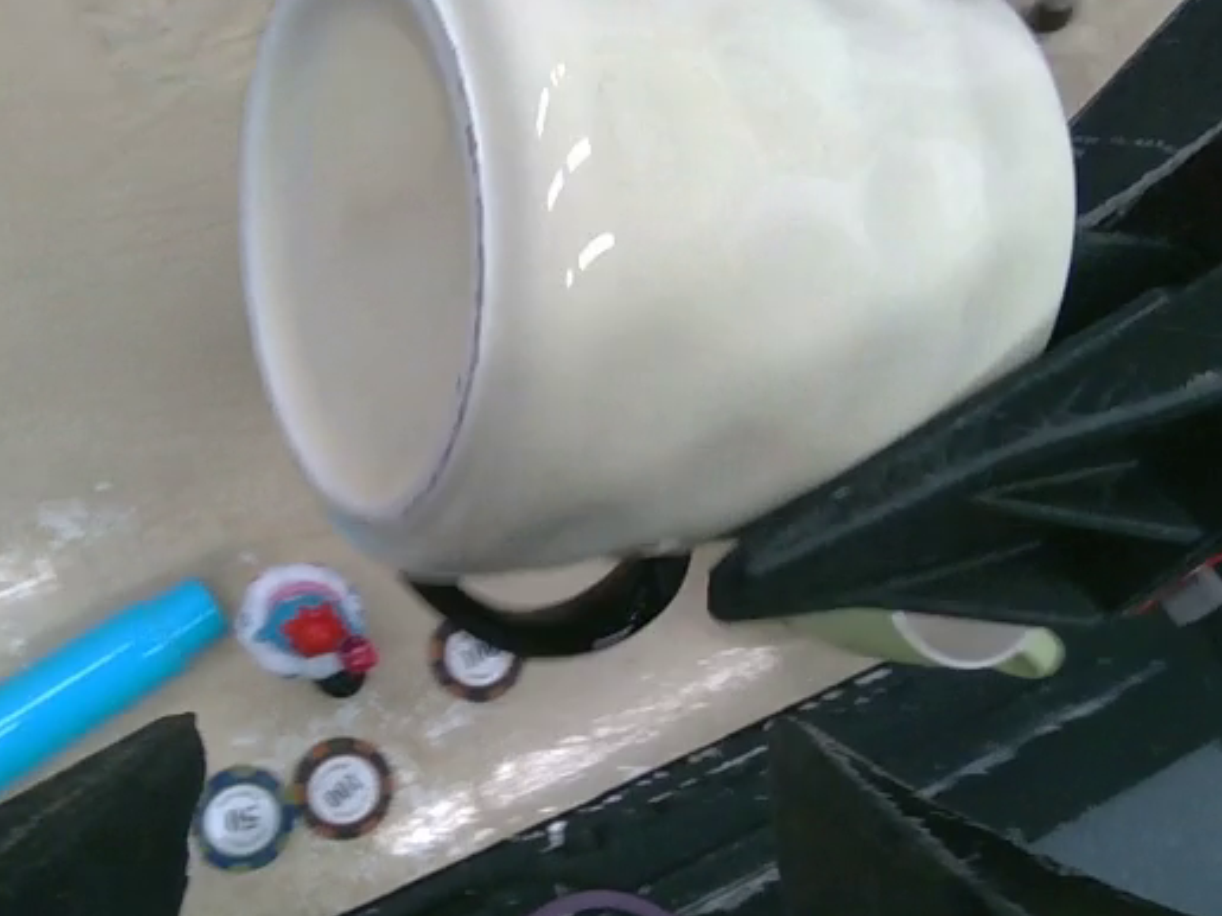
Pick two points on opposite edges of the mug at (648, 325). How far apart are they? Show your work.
True size ≈ 10.5 cm
Edge pixels: (252, 325), (1049, 325)
Apparent size = 1049 - 252 = 797 px
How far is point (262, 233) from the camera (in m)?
0.131
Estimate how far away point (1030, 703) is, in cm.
50.0
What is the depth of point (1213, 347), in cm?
12.4
